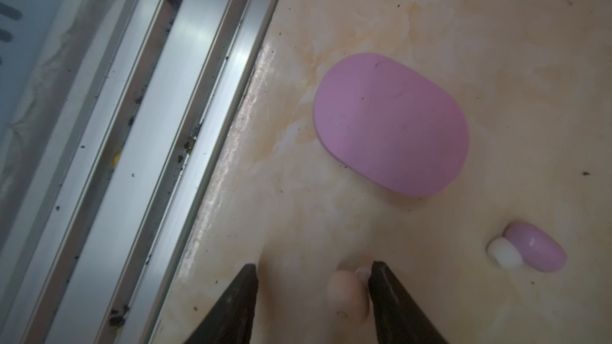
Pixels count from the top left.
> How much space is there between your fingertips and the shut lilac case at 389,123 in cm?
6.6 cm
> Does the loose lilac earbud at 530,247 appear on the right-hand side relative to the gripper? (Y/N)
Y
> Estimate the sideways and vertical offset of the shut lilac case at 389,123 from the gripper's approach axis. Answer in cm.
right by 2.7 cm; up by 5.8 cm
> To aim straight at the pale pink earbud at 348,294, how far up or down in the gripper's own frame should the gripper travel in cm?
down by 0.5 cm
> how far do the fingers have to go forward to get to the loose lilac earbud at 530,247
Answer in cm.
0.6 cm
